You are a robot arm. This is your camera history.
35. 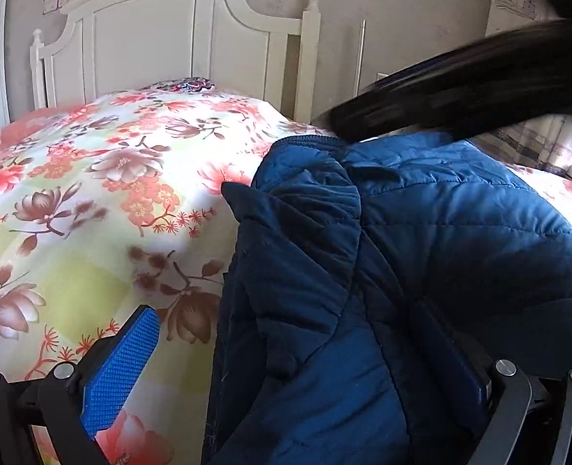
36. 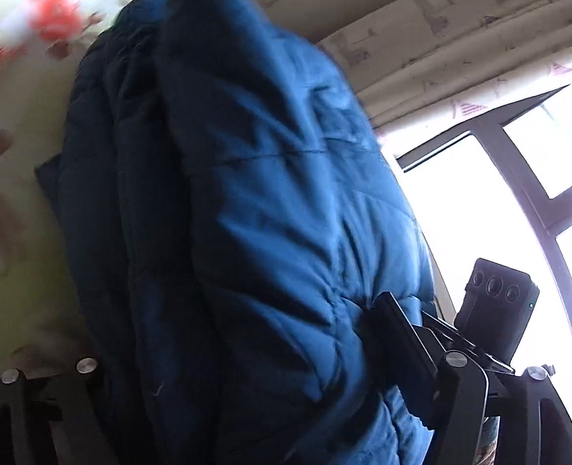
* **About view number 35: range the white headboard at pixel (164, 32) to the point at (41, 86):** 84.4 centimetres
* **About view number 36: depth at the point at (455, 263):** 106.3 centimetres
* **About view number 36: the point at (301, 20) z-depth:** 106.2 centimetres
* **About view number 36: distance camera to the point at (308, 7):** 100.8 centimetres
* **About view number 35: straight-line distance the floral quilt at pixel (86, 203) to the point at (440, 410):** 26.4 centimetres
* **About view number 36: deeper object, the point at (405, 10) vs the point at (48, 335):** The point at (405, 10)
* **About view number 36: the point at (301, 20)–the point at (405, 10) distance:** 44.9 centimetres
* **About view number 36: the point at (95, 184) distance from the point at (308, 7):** 130.9 centimetres
